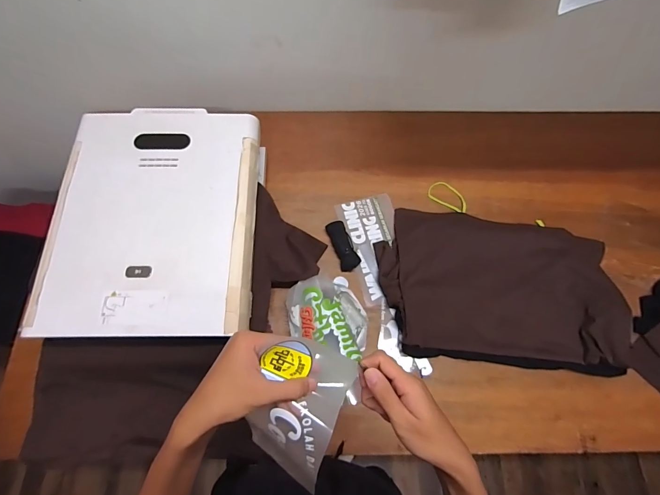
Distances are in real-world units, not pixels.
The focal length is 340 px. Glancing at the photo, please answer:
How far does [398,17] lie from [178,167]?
0.685 metres

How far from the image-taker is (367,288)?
0.825m

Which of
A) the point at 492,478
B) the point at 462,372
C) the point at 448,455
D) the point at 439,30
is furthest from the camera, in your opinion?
the point at 492,478

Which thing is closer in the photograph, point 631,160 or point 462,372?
point 462,372

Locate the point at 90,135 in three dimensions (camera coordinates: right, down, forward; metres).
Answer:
(-0.528, -0.245, 0.727)

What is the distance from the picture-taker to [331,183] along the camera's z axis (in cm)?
92.5

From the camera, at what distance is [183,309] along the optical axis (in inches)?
23.83

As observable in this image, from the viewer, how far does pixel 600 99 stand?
5.622ft

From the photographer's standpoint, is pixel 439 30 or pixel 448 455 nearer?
pixel 448 455

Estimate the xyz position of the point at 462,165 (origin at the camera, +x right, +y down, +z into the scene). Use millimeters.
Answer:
(389, -242, 1029)

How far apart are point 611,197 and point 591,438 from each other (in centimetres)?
63.6

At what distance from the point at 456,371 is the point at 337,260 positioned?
1.214ft

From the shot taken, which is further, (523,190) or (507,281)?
(523,190)

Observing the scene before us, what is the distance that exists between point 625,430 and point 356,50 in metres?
1.105

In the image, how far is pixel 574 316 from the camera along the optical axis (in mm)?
800

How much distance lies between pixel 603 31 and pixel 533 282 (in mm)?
1478

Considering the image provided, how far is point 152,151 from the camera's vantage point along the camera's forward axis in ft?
2.424

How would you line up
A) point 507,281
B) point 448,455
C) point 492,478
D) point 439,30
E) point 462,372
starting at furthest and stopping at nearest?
point 492,478, point 439,30, point 507,281, point 462,372, point 448,455

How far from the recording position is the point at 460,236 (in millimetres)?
881

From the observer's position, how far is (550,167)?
3.317 feet

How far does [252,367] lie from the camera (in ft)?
1.059

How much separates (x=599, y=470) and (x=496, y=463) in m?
0.447

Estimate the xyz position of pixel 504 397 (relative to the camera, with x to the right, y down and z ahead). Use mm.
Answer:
(383, 330, 758)
